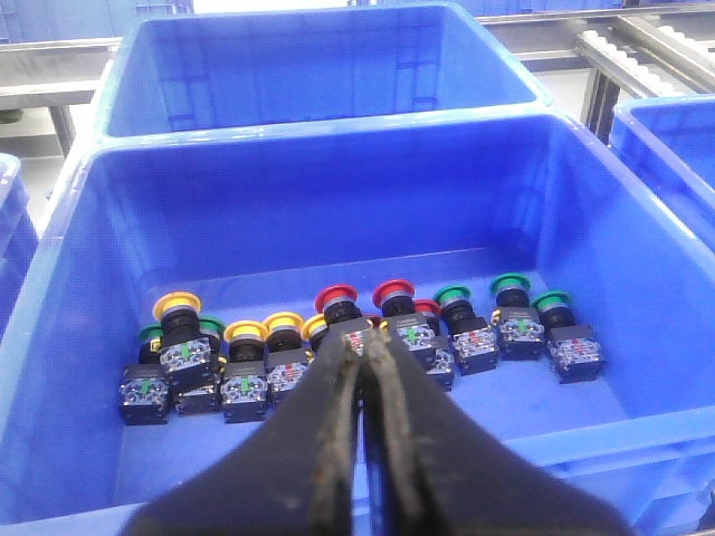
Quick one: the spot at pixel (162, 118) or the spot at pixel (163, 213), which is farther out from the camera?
The spot at pixel (162, 118), it's more distant.

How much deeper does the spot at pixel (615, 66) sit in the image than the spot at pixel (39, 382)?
751 millimeters behind.

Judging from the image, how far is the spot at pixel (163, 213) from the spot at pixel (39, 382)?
It comes to 218 millimeters.

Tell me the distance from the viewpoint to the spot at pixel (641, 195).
Roughly 405 millimeters.

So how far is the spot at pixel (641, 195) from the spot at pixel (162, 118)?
About 581 millimeters, straight-line.

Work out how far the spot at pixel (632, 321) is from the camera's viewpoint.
I'd estimate 422 millimeters.

